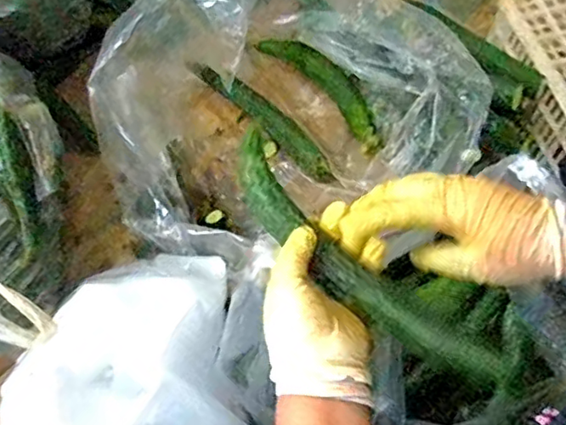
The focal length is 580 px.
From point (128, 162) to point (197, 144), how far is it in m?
0.11

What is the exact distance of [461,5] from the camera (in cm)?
112.6

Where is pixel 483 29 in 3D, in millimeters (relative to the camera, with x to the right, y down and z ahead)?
(389, -356, 1124)

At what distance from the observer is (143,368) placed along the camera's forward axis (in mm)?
656

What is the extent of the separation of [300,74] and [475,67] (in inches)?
10.49

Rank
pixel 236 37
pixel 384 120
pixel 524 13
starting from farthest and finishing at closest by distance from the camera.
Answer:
pixel 524 13 → pixel 384 120 → pixel 236 37

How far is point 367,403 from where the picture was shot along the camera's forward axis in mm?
367

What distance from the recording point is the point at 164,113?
0.82m

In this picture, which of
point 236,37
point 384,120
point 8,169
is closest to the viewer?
point 8,169

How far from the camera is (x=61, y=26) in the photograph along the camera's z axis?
0.78m

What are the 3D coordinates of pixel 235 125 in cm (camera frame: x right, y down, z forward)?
(-6.7, -12.4, 82.4)

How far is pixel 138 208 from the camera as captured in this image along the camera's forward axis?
0.74m

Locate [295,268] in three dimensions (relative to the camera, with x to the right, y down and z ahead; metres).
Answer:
(0.009, 0.039, 0.410)

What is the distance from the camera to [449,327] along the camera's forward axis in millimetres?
400

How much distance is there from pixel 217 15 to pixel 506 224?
0.44 meters

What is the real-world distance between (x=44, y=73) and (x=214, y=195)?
28.1 centimetres

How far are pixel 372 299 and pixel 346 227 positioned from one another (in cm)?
6.7

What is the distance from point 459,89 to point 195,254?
39.6 cm

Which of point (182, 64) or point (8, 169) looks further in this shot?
point (182, 64)

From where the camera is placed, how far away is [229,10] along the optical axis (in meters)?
0.68

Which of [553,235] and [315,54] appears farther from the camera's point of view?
[315,54]

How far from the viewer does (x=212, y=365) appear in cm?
59.5

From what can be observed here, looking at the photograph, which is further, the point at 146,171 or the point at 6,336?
the point at 146,171
